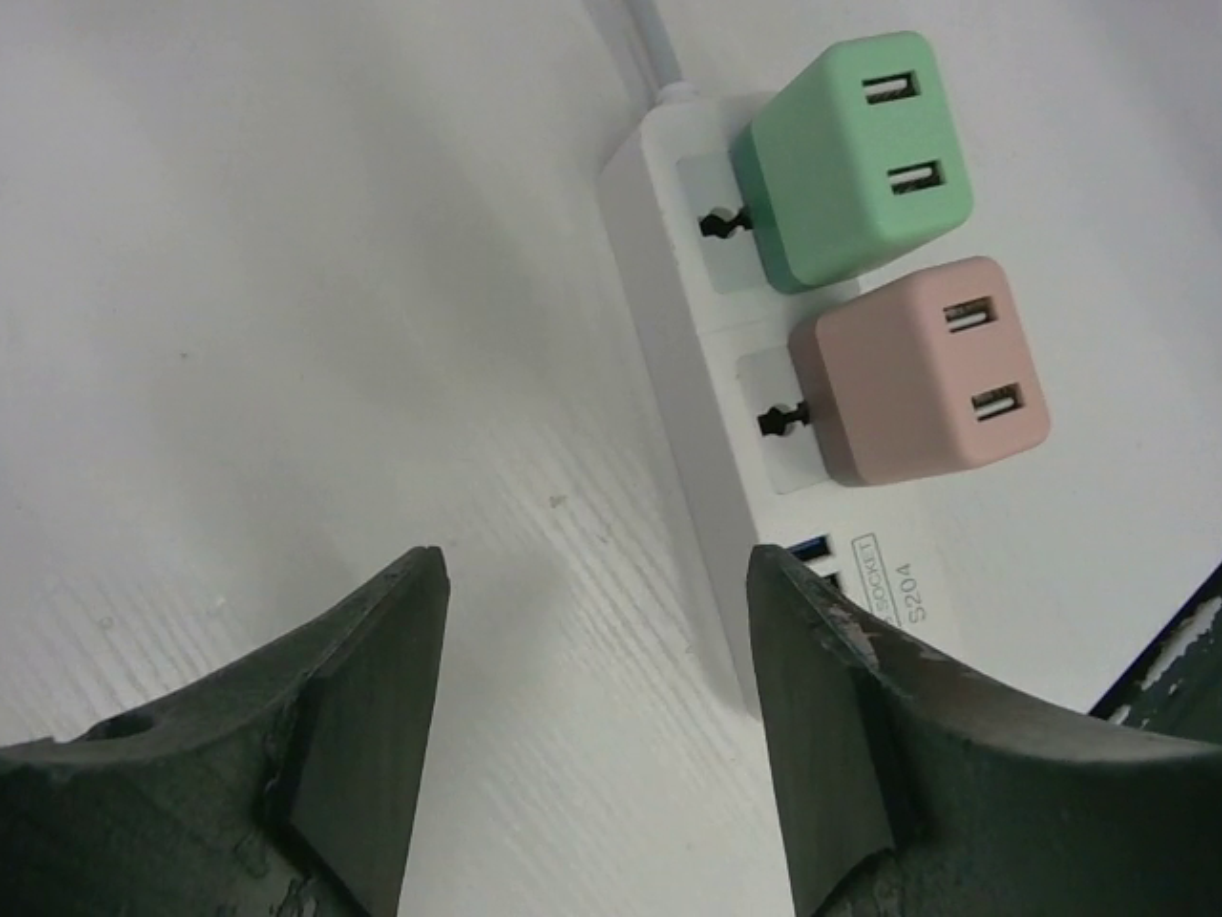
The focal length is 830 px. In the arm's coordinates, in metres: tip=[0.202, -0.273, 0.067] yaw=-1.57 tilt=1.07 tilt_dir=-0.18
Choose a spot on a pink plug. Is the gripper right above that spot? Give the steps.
Pink plug: at (925, 367)
Where the gripper would land: (527, 571)
Error right in the image ~ 0.063 m
Error up in the image ~ 0.038 m
Image right, in the arm's axes = (cos(yaw), sin(yaw)) = (cos(-1.57), sin(-1.57)) = (0.001, -1.000)
Image up, in the arm's axes = (-sin(yaw), cos(yaw)) = (1.000, 0.001)
Move = error right * image right + error up * image up = 0.063 * (0.001, -1.000) + 0.038 * (1.000, 0.001) = (0.038, -0.063) m
Goal = tip + move = (0.202, -0.273) + (0.038, -0.063) = (0.240, -0.336) m
Distance to move = sqrt(0.038**2 + (-0.063)**2) = 0.074 m
Lined up (within 0.02 m)? 0.074 >= 0.02, so no
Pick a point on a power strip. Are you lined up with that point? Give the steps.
Power strip: at (695, 411)
Where the gripper would land: (527, 571)
Error right in the image ~ 0.038 m
Error up in the image ~ 0.039 m
Image right, in the arm's axes = (cos(yaw), sin(yaw)) = (cos(-1.57), sin(-1.57)) = (0.001, -1.000)
Image up, in the arm's axes = (-sin(yaw), cos(yaw)) = (1.000, 0.001)
Move = error right * image right + error up * image up = 0.038 * (0.001, -1.000) + 0.039 * (1.000, 0.001) = (0.039, -0.038) m
Goal = tip + move = (0.202, -0.273) + (0.039, -0.038) = (0.241, -0.311) m
Distance to move = sqrt(0.039**2 + (-0.038)**2) = 0.054 m
Lined up (within 0.02 m)? 0.054 >= 0.02, so no
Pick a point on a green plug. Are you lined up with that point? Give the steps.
Green plug: at (850, 159)
Where the gripper would land: (527, 571)
Error right in the image ~ 0.047 m
Error up in the image ~ 0.078 m
Image right, in the arm's axes = (cos(yaw), sin(yaw)) = (cos(-1.57), sin(-1.57)) = (0.001, -1.000)
Image up, in the arm's axes = (-sin(yaw), cos(yaw)) = (1.000, 0.001)
Move = error right * image right + error up * image up = 0.047 * (0.001, -1.000) + 0.078 * (1.000, 0.001) = (0.078, -0.047) m
Goal = tip + move = (0.202, -0.273) + (0.078, -0.047) = (0.280, -0.320) m
Distance to move = sqrt(0.078**2 + (-0.047)**2) = 0.091 m
Lined up (within 0.02 m)? 0.091 >= 0.02, so no
